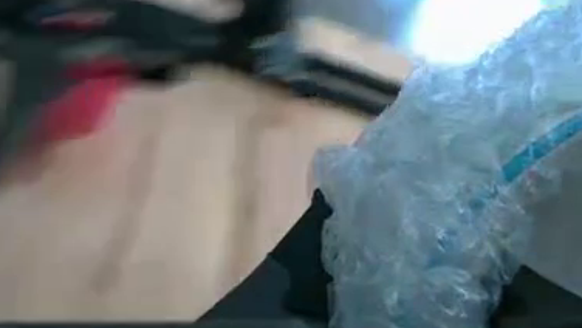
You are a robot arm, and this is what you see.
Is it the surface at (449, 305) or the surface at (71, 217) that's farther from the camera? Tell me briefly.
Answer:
The surface at (71, 217) is more distant.
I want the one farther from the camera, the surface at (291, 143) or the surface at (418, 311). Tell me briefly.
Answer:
I think the surface at (291, 143).
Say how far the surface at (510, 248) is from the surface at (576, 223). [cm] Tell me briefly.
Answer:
Roughly 2.4 cm.
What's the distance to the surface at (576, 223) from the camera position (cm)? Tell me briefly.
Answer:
It's roughly 8.3 cm from the lens.
